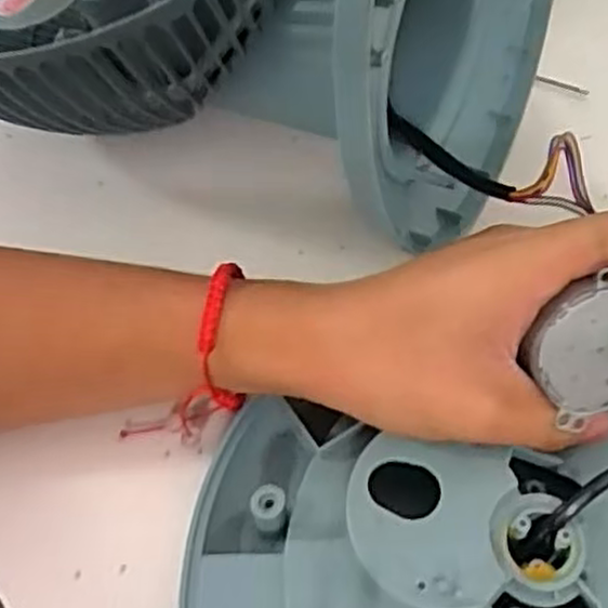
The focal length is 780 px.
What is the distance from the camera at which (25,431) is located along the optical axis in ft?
1.148

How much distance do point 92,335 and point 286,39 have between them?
0.518 ft

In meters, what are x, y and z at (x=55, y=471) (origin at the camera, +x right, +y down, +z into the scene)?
(-0.095, 0.063, 0.342)

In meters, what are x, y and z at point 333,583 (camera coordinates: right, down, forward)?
(0.012, 0.093, 0.284)

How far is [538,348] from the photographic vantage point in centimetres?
27.1

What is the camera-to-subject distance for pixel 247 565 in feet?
0.964

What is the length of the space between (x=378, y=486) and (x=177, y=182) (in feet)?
0.701

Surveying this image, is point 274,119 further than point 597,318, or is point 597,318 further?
point 274,119

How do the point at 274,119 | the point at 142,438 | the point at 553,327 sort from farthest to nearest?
the point at 274,119 > the point at 142,438 > the point at 553,327

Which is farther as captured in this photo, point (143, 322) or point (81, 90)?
point (81, 90)

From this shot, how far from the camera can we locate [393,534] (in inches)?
11.17

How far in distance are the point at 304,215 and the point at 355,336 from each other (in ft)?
0.501

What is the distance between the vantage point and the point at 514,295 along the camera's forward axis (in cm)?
26.8

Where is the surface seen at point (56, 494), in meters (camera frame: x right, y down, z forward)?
(-0.093, 0.071, 0.338)

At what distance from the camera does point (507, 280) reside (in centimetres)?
26.9

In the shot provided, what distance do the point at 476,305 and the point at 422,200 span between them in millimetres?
134

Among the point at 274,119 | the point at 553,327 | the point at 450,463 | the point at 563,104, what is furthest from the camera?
the point at 563,104

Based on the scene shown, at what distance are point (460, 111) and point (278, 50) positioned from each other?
0.120m

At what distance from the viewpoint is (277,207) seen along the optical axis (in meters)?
0.424

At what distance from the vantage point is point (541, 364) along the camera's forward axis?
10.71 inches

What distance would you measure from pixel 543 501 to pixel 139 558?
0.151 m

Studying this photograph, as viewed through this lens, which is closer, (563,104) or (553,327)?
(553,327)

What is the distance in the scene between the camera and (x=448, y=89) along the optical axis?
417 mm
